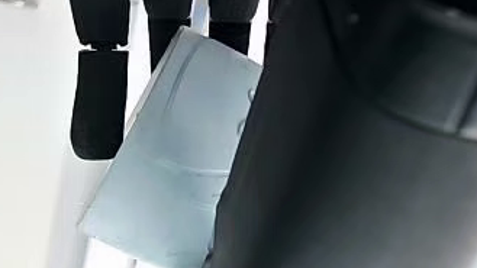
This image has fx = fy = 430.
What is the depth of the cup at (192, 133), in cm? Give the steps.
True size ≈ 6.0 cm
Endpoints: (133, 256), (233, 51)
Size in the image = sqrt((233 - 133)^2 + (256 - 51)^2) = 228 px
Depth = focal length * true size / size in the image = 430 * 6.0 / 228 = 11.3 cm
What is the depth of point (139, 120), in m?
0.113
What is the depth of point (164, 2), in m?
0.138
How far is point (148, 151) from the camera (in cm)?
11.1
